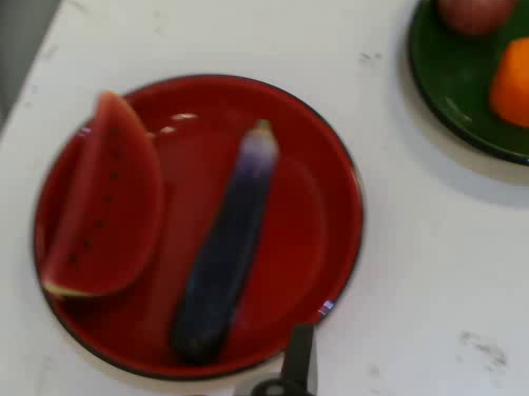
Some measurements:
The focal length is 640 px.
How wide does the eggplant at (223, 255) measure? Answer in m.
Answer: About 0.036 m.
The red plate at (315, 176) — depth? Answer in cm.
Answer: Estimated at 50.5 cm.
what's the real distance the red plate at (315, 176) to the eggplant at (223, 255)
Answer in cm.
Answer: That's roughly 10.3 cm.
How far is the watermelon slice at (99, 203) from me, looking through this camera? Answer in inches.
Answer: Somewhere near 17.1 in.
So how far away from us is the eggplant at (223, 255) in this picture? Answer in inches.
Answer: It's roughly 17.7 in from the lens.
